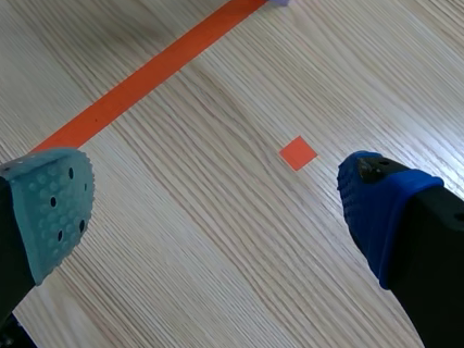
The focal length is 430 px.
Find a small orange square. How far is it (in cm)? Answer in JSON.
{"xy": [298, 154], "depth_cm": 30.6}
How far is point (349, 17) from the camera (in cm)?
33.8
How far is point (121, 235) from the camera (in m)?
0.286
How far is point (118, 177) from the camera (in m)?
0.296
